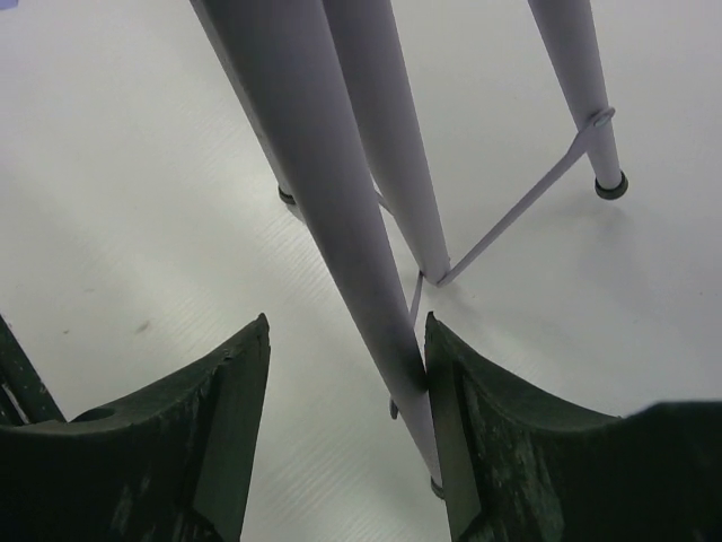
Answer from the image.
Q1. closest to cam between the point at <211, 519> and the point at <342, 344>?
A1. the point at <211, 519>

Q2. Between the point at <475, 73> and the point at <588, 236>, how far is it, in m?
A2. approximately 0.16 meters

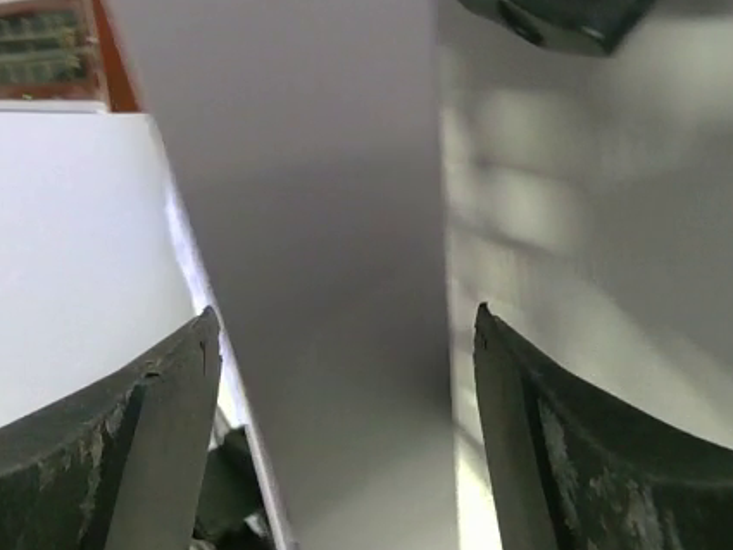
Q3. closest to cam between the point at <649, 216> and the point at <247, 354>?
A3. the point at <247, 354>

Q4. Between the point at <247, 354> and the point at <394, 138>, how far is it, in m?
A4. approximately 0.04 meters

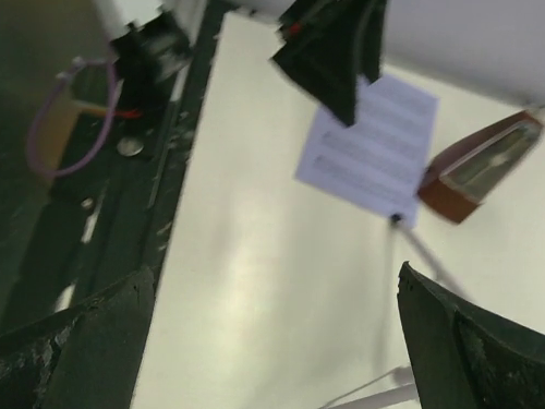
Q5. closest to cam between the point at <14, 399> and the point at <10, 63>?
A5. the point at <14, 399>

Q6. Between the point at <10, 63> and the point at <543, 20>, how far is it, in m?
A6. approximately 0.88 meters

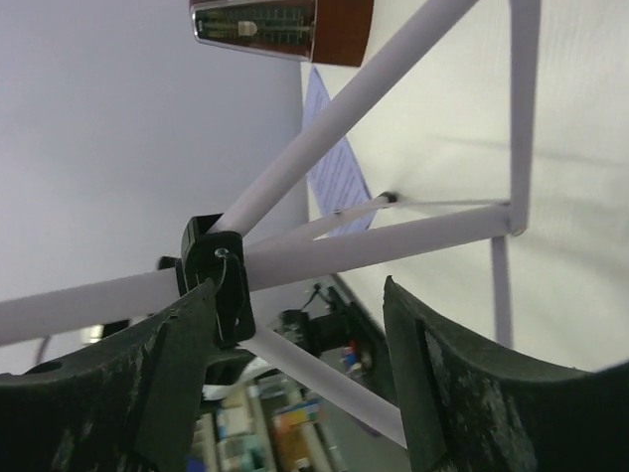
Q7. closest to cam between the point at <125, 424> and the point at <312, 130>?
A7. the point at <125, 424>

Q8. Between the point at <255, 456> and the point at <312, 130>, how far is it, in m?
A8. approximately 2.62 meters

